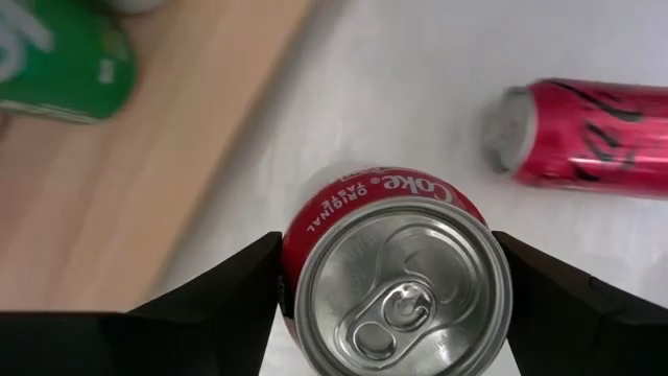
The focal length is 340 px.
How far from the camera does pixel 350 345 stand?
0.082m

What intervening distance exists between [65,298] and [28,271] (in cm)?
2.7

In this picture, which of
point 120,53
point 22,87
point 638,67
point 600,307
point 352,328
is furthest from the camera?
point 638,67

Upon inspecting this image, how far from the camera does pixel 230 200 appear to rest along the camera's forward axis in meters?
0.242

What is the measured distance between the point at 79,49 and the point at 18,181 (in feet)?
0.355

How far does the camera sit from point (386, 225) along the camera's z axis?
8.2cm

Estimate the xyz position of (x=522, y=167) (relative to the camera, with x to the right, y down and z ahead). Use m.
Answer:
(0.107, -0.014, 0.193)

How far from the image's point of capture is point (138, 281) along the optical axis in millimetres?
201

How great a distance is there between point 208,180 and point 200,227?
0.061 metres

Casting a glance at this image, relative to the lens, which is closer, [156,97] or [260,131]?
[156,97]

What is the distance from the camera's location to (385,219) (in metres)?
0.082

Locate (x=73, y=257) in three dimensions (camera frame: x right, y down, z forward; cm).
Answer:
(-15.8, 4.0, 20.0)

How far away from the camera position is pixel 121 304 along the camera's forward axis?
20.2 centimetres

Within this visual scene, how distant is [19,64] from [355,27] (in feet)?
0.602

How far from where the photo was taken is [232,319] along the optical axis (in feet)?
0.232

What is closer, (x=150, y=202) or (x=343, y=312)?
(x=343, y=312)

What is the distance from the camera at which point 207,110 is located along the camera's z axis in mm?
195

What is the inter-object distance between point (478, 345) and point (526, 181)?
146mm

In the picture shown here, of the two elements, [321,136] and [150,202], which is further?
[321,136]

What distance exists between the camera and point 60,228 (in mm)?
199

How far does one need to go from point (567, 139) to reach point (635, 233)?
0.125 meters

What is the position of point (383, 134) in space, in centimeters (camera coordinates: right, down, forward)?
(3.3, -4.0, 23.8)

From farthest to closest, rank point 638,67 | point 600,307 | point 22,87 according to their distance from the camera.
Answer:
1. point 638,67
2. point 22,87
3. point 600,307
